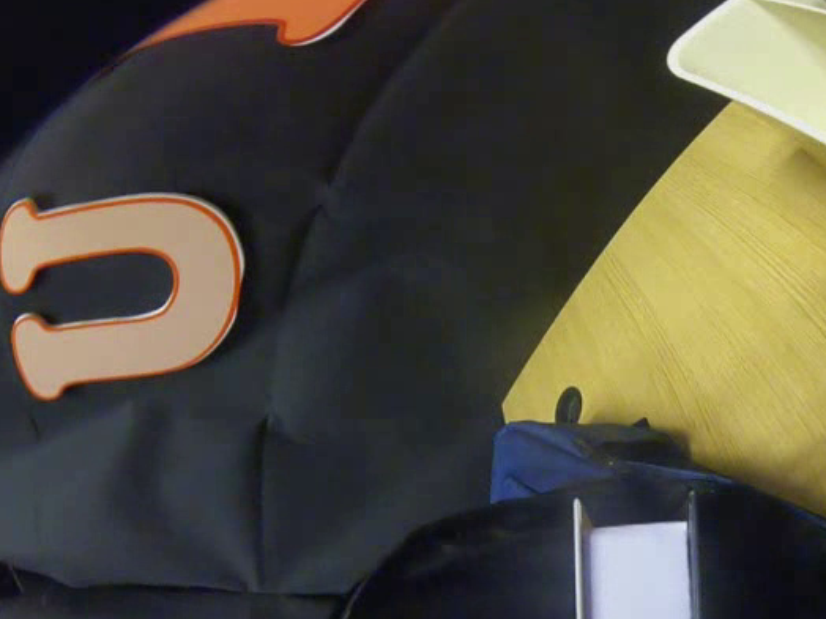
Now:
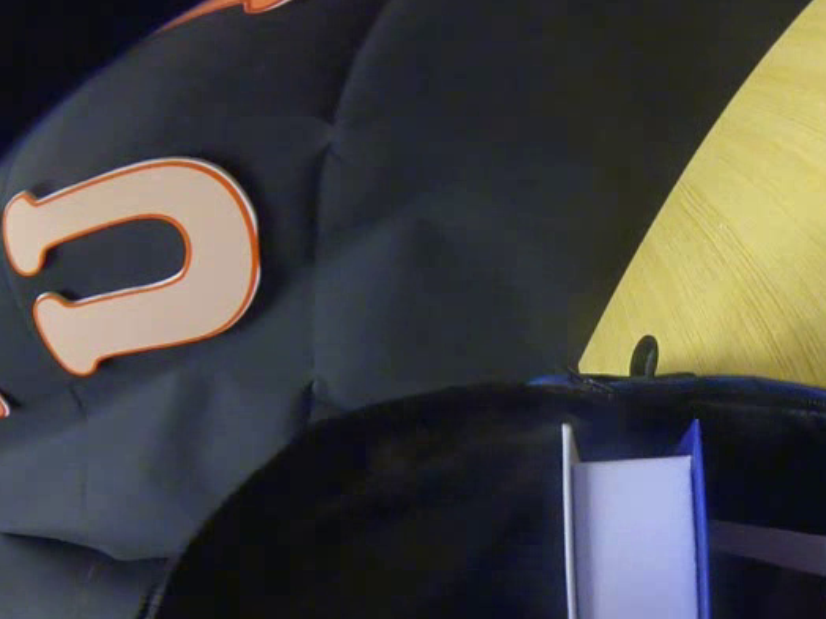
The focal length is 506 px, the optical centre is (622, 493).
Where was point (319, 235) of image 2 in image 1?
[295, 284]
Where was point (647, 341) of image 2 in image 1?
[571, 391]
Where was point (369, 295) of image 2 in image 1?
[330, 341]
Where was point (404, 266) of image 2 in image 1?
[365, 318]
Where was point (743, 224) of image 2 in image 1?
[658, 303]
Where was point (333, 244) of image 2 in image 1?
[306, 293]
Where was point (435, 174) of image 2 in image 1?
[407, 240]
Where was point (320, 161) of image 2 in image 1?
[311, 217]
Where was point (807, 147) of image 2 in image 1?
[717, 245]
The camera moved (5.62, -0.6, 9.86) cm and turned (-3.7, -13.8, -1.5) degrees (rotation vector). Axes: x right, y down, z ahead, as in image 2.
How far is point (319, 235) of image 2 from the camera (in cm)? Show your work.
In image 1: (295, 284)
Lens distortion: too large to triangulate
Depth ≈ 34.8 cm
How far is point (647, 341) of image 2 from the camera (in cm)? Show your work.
In image 1: (571, 391)
Lens distortion: too large to triangulate
Depth ≈ 46.0 cm
